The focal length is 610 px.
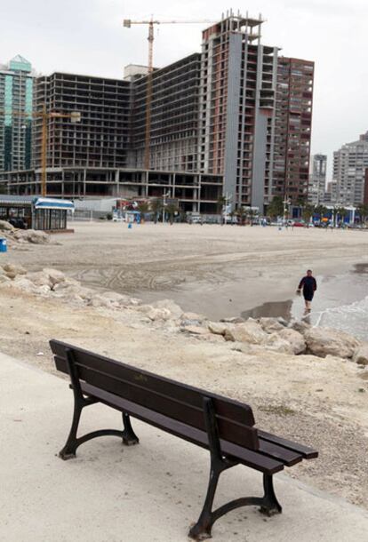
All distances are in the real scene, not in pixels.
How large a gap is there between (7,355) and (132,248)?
113ft

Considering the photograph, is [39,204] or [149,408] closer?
[149,408]

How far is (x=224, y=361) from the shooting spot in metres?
8.62

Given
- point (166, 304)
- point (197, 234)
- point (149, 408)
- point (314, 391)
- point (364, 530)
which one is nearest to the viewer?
point (364, 530)

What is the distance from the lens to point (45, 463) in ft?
14.9

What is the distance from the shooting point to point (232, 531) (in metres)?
3.59

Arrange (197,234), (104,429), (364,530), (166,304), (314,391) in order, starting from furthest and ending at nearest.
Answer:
(197,234), (166,304), (314,391), (104,429), (364,530)

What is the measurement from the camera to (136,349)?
30.2ft

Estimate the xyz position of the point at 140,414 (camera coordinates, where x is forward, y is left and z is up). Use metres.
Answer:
(4.30, 0.31, -1.02)

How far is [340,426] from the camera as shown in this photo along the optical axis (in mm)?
5895

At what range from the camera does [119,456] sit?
4.71 meters

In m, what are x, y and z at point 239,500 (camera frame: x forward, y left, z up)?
(3.68, -0.34, -1.40)

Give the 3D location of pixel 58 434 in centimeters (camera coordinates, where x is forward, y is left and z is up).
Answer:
(510, 106, -138)

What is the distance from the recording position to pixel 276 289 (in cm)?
2561

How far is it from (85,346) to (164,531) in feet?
19.2

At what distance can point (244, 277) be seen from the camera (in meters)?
28.9

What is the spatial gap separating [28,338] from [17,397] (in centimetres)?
348

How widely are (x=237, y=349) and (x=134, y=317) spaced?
4101 millimetres

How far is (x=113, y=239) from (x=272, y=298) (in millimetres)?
30080

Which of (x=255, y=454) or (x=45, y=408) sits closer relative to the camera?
(x=255, y=454)

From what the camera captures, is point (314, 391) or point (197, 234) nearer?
point (314, 391)

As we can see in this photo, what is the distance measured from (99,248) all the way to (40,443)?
118 ft

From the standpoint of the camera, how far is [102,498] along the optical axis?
3941 millimetres
